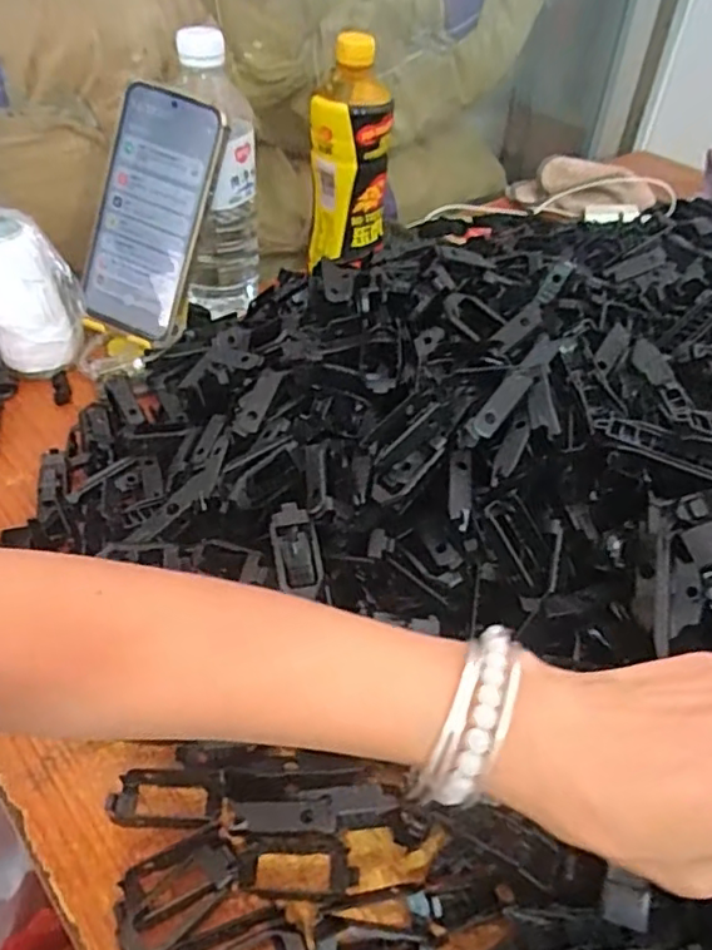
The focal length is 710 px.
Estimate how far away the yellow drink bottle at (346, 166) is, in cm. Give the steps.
Edge pixels: (352, 29), (350, 263)
Actual span across the view ≈ 19.9 cm
Span in pixels = √((352 - 350)² + (263 - 29)²) = 234 px
Depth = focal length · actual span / span in pixels = 710 · 19.9 / 234 = 60.4 cm
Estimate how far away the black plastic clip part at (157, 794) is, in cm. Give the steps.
Edge pixels: (107, 800), (221, 800)
Actual span across the view ≈ 5.2 cm
Span in pixels = 221 - 107 = 114 px
Depth = focal length · actual span / span in pixels = 710 · 5.2 / 114 = 32.4 cm
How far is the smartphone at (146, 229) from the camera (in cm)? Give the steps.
Edge pixels: (181, 93), (124, 333)
Actual span across the view ≈ 17.3 cm
Span in pixels = √((181 - 124)² + (333 - 93)²) = 247 px
Depth = focal length · actual span / span in pixels = 710 · 17.3 / 247 = 49.7 cm
